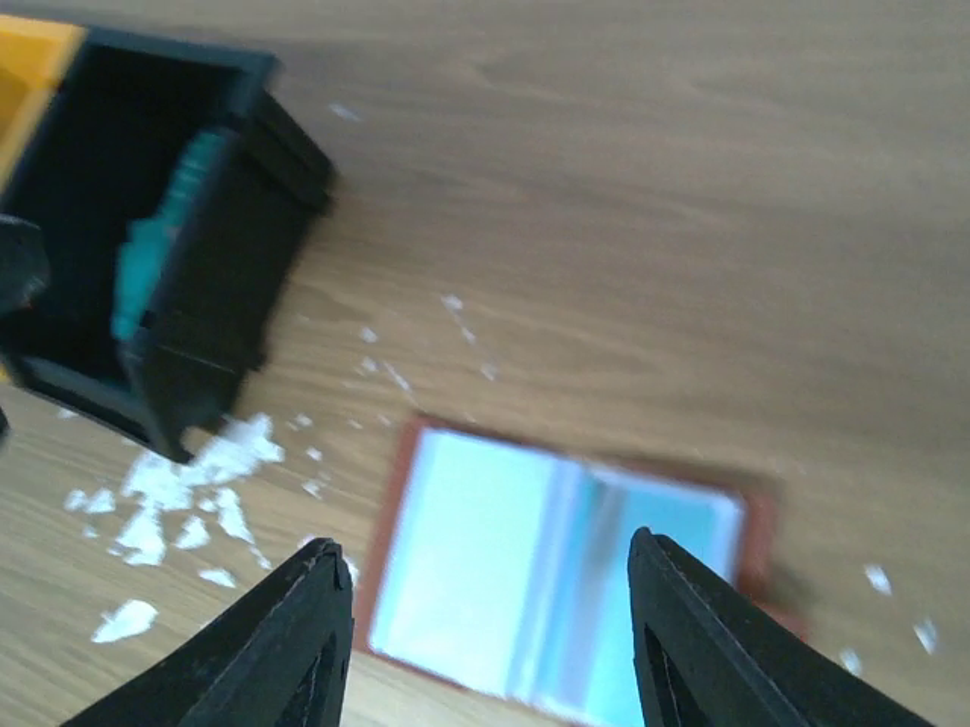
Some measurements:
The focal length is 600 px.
I want a half-size crop that excludes the part of the holder at <222, 258>. Which half do I discard, right or left? Answer: left
If the camera pans steadily, which direction, left or right, keeps the small black bin at <229, 303> in view the longest? Answer: left
